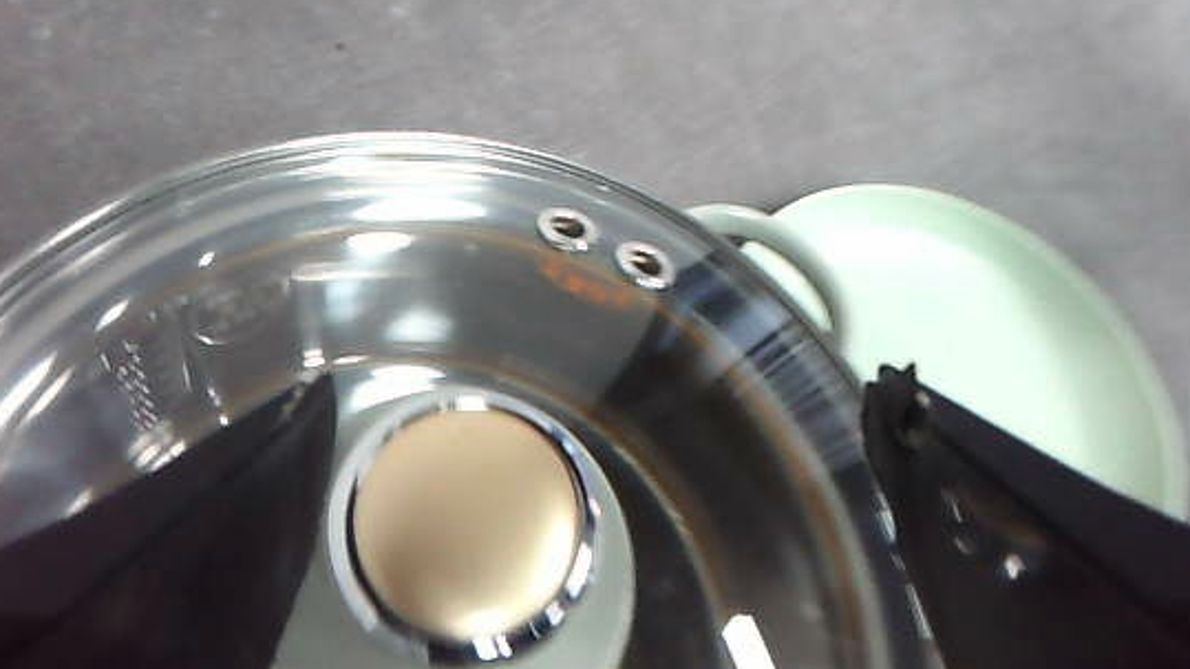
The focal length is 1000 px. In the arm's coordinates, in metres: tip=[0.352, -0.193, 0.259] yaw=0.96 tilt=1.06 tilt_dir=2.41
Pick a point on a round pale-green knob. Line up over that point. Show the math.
Round pale-green knob: at (466, 526)
Where the gripper would land: (541, 544)
Error right in the picture ≈ -0.013 m
Error up in the picture ≈ 0.002 m
Picture right, in the arm's axes = (cos(yaw), sin(yaw)) = (cos(0.96), sin(0.96)) = (0.574, 0.819)
Picture up, in the arm's axes = (-sin(yaw), cos(yaw)) = (-0.819, 0.574)
Move = error right * picture right + error up * picture up = -0.013 * (0.574, 0.819) + 0.002 * (-0.819, 0.574) = (-0.009, -0.009) m
Goal = tip + move = (0.352, -0.193) + (-0.009, -0.009) = (0.343, -0.202) m
Distance to move = sqrt((-0.009)^2 + (-0.009)^2) = 0.013 m
Already lined up (within 0.02 m)? 0.013 < 0.02, so yes
